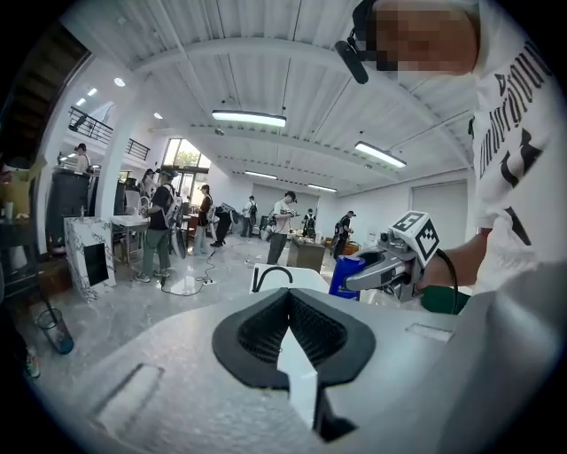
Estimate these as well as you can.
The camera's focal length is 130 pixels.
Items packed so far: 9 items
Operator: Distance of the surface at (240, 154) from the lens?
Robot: 3.82 m.
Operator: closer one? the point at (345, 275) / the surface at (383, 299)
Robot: The point at (345, 275).
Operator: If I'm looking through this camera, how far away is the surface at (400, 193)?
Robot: 3.18 m.
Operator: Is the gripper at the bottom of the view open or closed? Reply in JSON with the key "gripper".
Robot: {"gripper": "closed"}
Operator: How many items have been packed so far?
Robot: 9 items
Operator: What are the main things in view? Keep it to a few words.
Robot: People, ceiling lights, tables, a gripper, a blue object
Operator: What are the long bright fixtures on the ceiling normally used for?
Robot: They are used to light up the room.
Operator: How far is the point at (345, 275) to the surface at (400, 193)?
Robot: 4.56 m.
